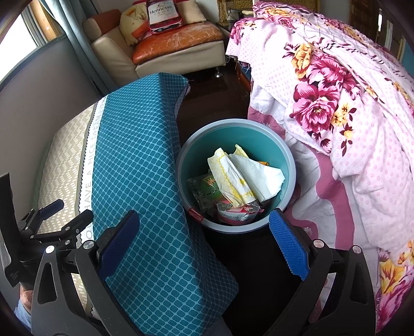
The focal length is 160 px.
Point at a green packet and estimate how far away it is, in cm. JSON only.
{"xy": [207, 188], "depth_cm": 32.6}
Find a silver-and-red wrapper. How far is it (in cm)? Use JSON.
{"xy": [237, 211], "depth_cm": 28.5}
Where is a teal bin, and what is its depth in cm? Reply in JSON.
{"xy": [290, 165], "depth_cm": 27.2}
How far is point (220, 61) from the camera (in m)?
0.985
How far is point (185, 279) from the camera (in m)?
0.173
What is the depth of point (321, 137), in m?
0.234
